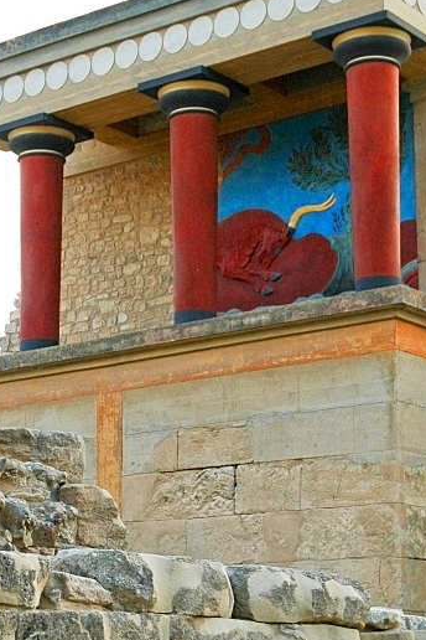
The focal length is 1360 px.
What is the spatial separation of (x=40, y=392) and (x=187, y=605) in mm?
6995

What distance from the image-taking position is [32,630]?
14.0ft

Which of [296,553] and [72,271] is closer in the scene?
[296,553]

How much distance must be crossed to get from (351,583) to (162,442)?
5051mm

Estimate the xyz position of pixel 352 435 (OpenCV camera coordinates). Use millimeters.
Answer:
(1031, 857, 10043)

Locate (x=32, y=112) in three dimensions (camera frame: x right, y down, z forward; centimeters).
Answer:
(-178, -204, 1346)

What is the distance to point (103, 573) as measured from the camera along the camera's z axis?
4743 millimetres

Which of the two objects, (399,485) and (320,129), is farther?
(320,129)

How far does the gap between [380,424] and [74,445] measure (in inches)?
129

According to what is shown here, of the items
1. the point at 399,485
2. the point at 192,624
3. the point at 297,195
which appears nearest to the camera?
the point at 192,624

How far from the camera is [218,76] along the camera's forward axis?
12475mm

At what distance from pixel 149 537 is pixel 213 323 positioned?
1.79 meters

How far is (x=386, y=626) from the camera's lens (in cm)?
606

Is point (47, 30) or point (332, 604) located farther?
point (47, 30)

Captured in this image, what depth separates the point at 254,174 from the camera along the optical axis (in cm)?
1357

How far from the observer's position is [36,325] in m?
12.9

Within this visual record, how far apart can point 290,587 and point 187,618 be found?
0.67 meters

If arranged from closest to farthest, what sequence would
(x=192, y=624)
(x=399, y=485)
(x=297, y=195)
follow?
(x=192, y=624), (x=399, y=485), (x=297, y=195)

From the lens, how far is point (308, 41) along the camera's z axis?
11.8 meters

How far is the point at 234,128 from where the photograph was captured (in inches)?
544

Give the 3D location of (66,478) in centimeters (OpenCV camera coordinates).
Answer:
(-75, 80, 686)

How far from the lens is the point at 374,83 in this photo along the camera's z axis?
37.1ft

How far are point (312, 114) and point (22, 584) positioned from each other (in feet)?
31.6
